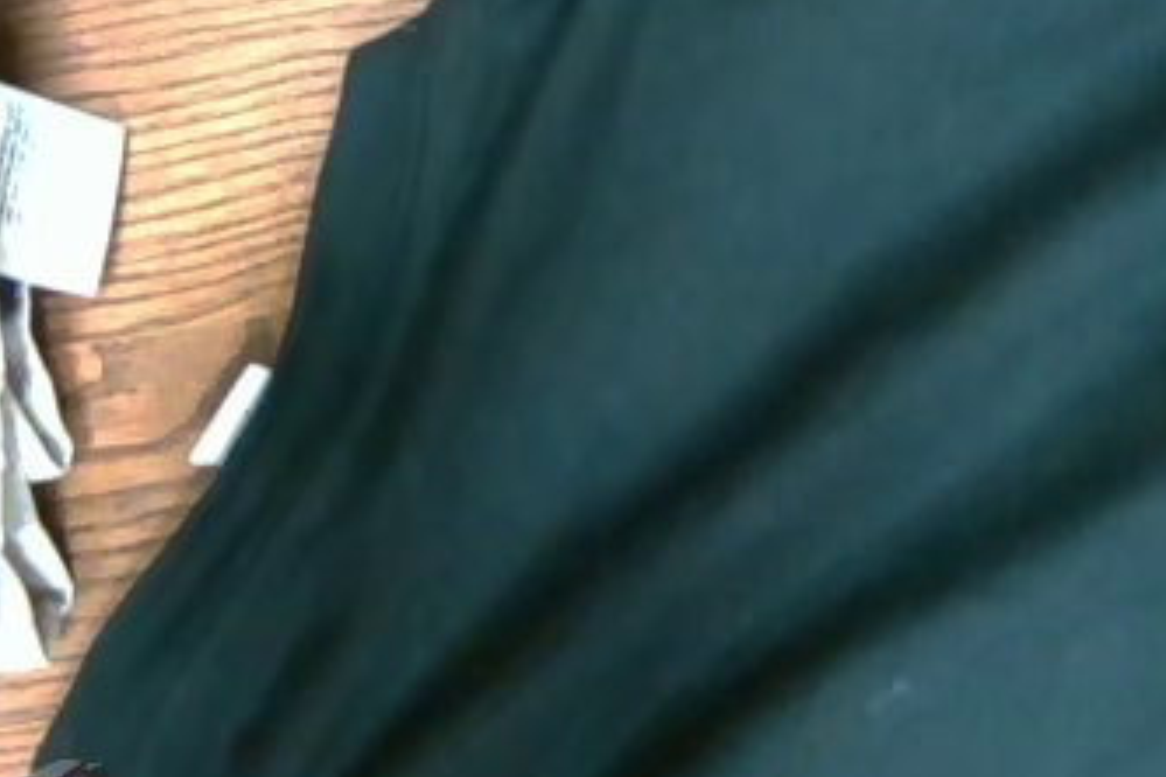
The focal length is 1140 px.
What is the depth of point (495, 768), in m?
0.272
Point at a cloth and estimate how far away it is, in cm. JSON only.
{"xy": [1024, 407], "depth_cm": 25.7}
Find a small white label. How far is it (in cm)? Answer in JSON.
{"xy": [50, 145], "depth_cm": 23.0}
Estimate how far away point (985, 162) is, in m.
0.248
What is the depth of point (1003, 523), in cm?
26.1
